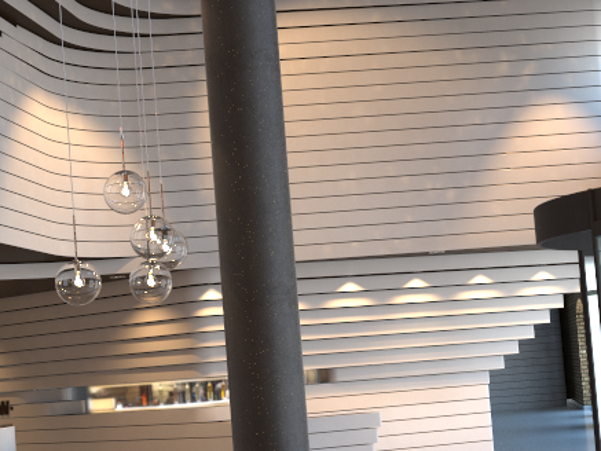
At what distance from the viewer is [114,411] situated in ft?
51.5

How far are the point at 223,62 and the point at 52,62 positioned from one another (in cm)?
777

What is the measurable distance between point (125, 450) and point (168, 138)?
408 cm

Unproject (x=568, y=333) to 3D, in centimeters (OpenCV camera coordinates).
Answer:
(681, 276, 3090)

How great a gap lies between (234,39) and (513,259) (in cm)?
959

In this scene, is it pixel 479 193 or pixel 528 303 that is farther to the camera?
pixel 528 303

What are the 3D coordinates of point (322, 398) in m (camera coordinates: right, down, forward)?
(0.28, 2.17, 15.16)

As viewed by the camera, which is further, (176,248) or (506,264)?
(506,264)

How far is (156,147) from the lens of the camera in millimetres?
13921

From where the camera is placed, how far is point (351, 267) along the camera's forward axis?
14409 millimetres

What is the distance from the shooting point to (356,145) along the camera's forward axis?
14096mm

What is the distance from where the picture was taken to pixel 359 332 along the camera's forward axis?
14.8 metres

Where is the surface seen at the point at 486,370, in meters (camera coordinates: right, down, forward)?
(2.39, 1.87, 15.60)

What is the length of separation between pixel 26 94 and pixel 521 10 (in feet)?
19.1

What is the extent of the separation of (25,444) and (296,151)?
5.69 meters

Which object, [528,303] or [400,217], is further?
[528,303]

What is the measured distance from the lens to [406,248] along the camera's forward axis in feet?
45.9

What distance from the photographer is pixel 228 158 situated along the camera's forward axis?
19.4 feet

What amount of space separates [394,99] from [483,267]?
2433mm

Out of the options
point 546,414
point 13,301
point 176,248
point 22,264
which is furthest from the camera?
point 546,414

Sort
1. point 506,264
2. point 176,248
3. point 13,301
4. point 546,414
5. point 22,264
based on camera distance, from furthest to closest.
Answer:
1. point 546,414
2. point 13,301
3. point 506,264
4. point 22,264
5. point 176,248

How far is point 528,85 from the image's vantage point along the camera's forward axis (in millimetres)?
14323

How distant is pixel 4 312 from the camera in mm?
16209
